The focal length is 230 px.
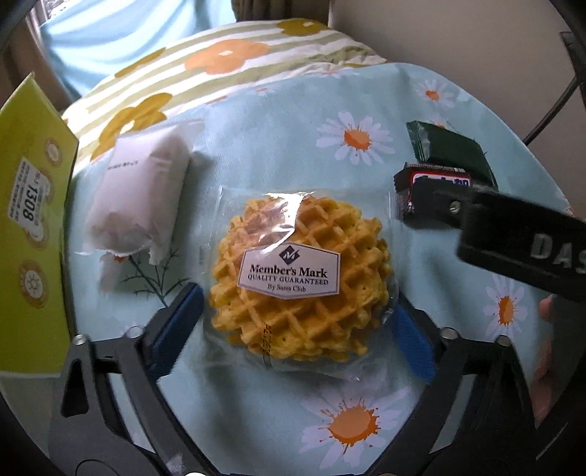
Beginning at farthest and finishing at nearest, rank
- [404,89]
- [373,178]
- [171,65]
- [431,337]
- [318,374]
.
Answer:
[171,65] > [404,89] > [373,178] > [318,374] > [431,337]

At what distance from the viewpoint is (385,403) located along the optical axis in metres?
0.085

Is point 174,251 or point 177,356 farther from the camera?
point 174,251

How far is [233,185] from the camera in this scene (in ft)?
0.467

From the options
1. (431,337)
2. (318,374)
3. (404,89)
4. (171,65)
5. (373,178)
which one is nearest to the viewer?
(431,337)

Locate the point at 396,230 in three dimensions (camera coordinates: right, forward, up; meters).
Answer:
(0.063, 0.129, -0.004)

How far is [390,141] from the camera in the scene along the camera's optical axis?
160 mm

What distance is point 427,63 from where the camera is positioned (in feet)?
1.742

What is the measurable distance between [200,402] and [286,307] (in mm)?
81

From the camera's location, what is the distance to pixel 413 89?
201 millimetres

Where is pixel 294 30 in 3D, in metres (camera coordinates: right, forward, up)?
(0.005, 0.653, 0.778)

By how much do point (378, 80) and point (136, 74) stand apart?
90.1 cm

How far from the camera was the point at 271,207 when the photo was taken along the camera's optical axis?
0.104m

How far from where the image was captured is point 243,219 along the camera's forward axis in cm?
10.7

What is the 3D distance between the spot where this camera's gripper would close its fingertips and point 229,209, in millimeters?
59

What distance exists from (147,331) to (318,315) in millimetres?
69

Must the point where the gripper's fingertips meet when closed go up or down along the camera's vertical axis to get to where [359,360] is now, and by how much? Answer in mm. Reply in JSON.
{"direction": "down", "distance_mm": 35}

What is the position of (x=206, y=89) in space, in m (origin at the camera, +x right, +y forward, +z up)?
(-0.231, 0.491, 0.361)

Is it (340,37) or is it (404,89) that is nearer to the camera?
(404,89)

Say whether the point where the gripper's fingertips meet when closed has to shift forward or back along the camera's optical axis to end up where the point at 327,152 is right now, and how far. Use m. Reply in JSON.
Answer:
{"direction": "forward", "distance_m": 0.023}

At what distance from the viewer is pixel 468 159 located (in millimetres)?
148

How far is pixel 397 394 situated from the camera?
87mm

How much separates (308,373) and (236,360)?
0.037 meters

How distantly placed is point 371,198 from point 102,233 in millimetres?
171

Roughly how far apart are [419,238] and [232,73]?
645 millimetres

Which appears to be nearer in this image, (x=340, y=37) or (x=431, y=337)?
(x=431, y=337)

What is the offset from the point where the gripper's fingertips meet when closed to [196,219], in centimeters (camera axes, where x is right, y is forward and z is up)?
(-6.0, 0.1, 3.8)
